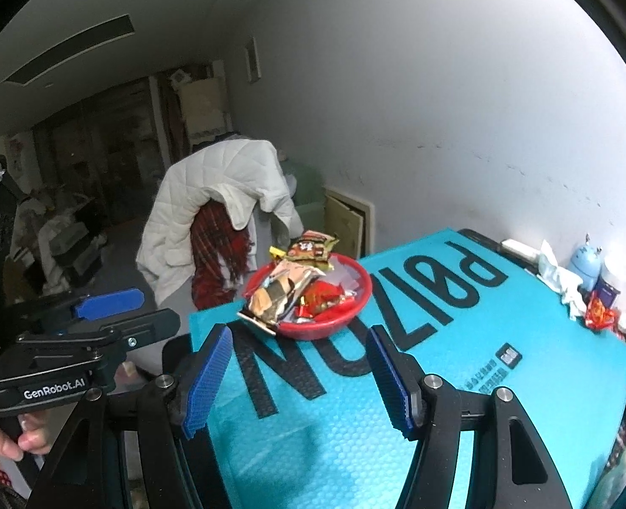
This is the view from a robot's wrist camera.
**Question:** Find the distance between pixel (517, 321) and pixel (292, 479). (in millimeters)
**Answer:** 389 mm

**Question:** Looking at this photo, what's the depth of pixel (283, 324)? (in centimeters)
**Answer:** 29.6 cm

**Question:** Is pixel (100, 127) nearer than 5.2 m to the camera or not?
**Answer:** yep

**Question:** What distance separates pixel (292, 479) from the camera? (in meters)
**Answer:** 0.183 m

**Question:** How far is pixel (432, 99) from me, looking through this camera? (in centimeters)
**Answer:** 58.8 cm

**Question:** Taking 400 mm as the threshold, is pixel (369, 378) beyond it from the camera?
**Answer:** nope

